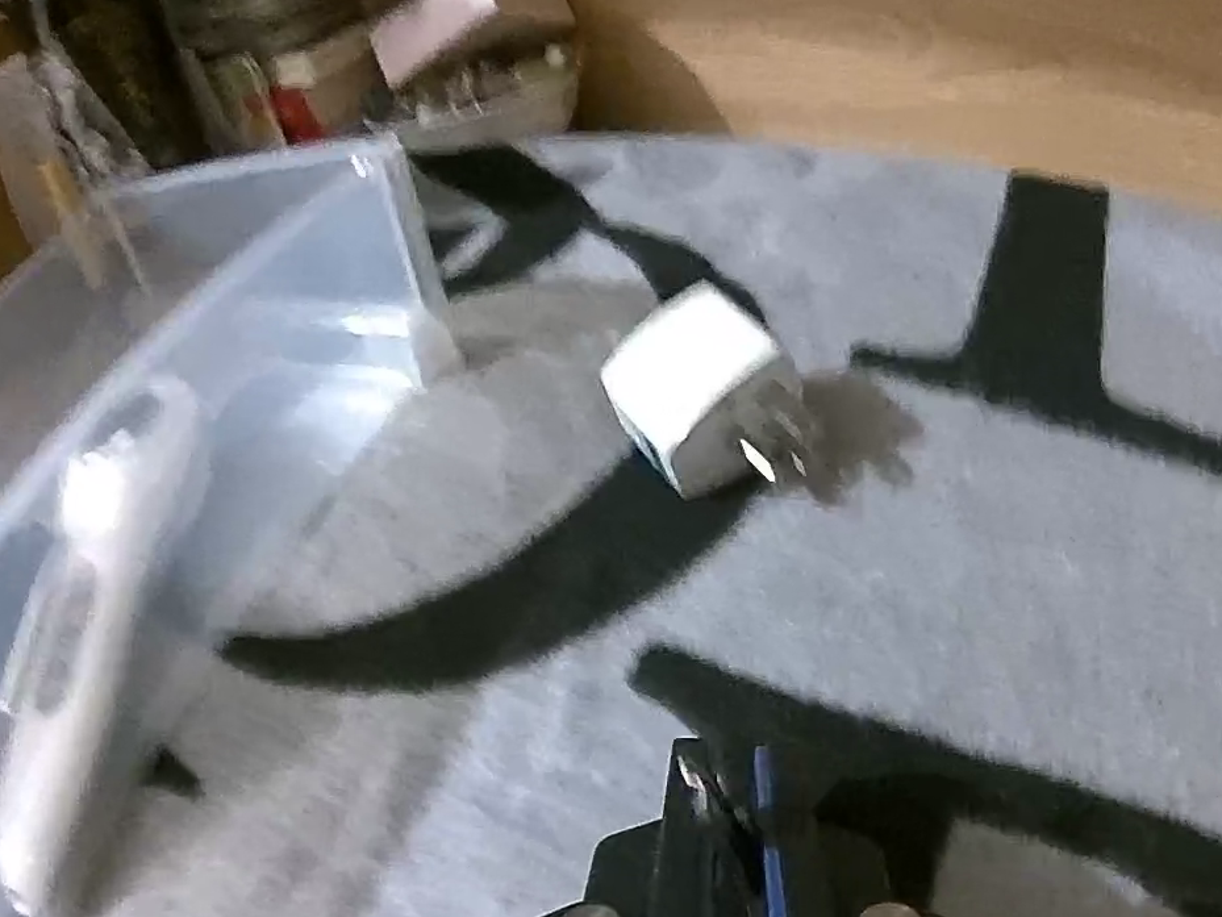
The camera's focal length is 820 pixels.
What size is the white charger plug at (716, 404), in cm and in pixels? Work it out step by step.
True size ≈ 5.1 cm
Edge pixels: (645, 321), (784, 483)
Apparent size = √((784 - 645)² + (483 - 321)²) = 213 px
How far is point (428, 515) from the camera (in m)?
0.200
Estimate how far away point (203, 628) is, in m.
0.181
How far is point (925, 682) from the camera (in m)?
0.158
